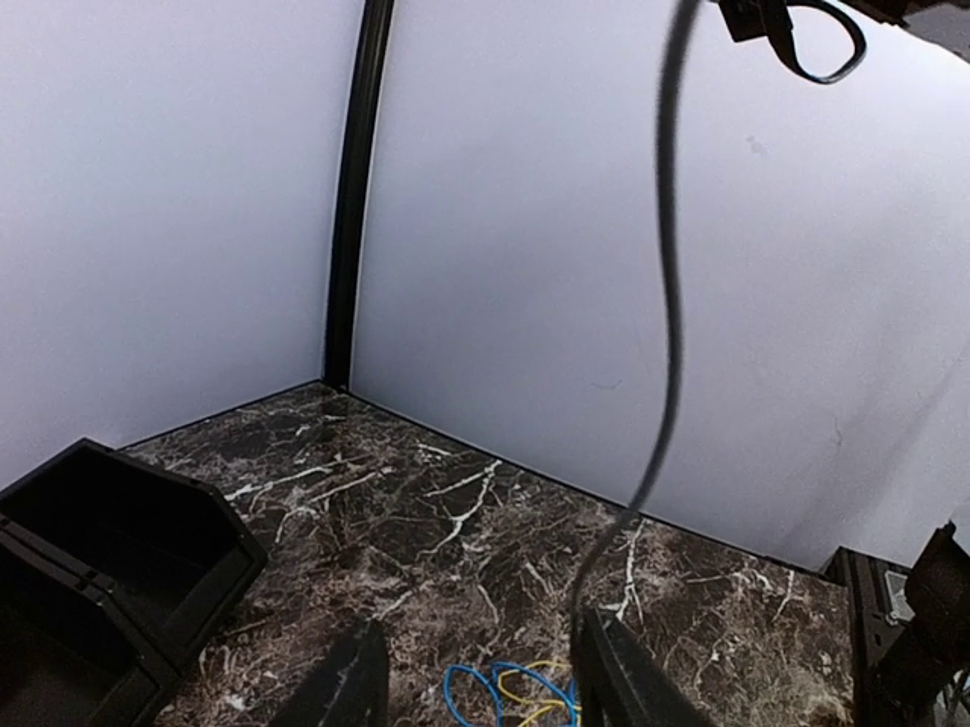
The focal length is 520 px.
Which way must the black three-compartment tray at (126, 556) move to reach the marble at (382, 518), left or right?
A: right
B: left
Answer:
A: right
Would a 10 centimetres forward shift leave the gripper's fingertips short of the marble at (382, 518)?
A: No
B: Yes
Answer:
B: Yes
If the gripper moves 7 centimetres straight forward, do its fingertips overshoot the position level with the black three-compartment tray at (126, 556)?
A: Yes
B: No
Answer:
B: No
